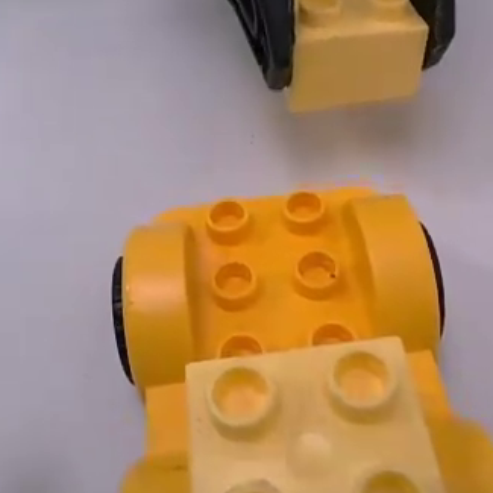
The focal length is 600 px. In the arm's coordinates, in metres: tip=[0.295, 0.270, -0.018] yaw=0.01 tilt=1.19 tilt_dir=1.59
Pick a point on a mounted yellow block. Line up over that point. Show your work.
Mounted yellow block: at (307, 448)
Spot straight below the gripper: (268, 436)
Gap right in the picture ≈ 0.006 m
Gap up in the picture ≈ -0.008 m
Picture right, in the arm's axes = (cos(yaw), sin(yaw)) = (cos(0.01), sin(0.01)) = (1.000, 0.010)
Picture up, in the arm's axes = (-sin(yaw), cos(yaw)) = (-0.010, 1.000)
Move = gap right × picture right + gap up × picture up = 0.006 × (1.000, 0.010) + (-0.008) × (-0.010, 1.000) = (0.006, -0.008) m
Goal = tip + move = (0.295, 0.270) + (0.006, -0.008) = (0.301, 0.262) m
Distance to move = √(0.006² + (-0.008)²) = 0.010 m
Lined up already (within 0.02 m)? 0.010 < 0.02, so yes
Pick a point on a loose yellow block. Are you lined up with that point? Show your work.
Loose yellow block: at (355, 67)
Spot straight below the gripper: (268, 436)
Gap right in the picture ≈ 0.022 m
Gap up in the picture ≈ 0.081 m
Picture right, in the arm's axes = (cos(yaw), sin(yaw)) = (cos(0.01), sin(0.01)) = (1.000, 0.010)
Picture up, in the arm's axes = (-sin(yaw), cos(yaw)) = (-0.010, 1.000)
Move = gap right × picture right + gap up × picture up = 0.022 × (1.000, 0.010) + 0.081 × (-0.010, 1.000) = (0.021, 0.081) m
Goal = tip + move = (0.295, 0.270) + (0.021, 0.081) = (0.316, 0.351) m
Distance to move = √(0.021² + 0.081²) = 0.084 m
Lined up (within 0.02 m)? 0.084 ≥ 0.02, so no
